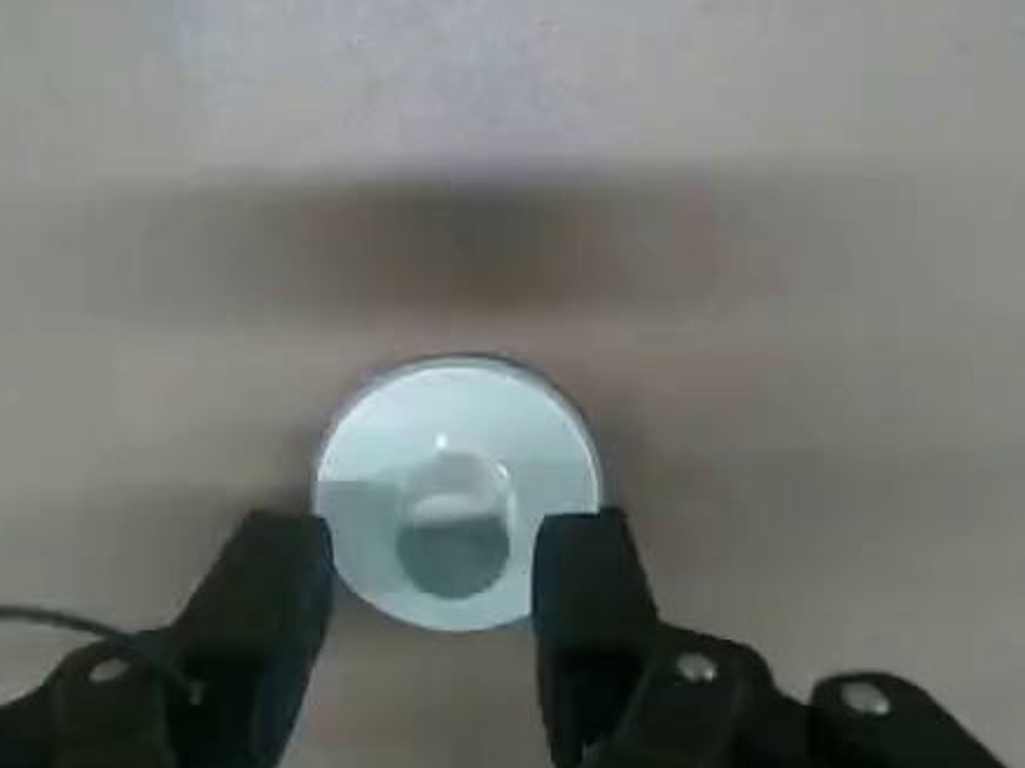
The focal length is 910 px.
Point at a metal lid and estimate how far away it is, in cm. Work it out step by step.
Position in the image: (458, 456)
Endpoints: (369, 604), (532, 373)
Size in pixels = sqrt((532 - 369)**2 + (604 - 373)**2) = 283 px
Physical size ~ 6.2 cm
Depth = focal length * physical size / size in pixels = 910 * 6.2 / 283 = 19.9 cm
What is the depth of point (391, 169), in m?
0.19
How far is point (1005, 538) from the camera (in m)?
0.20
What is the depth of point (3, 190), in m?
0.19
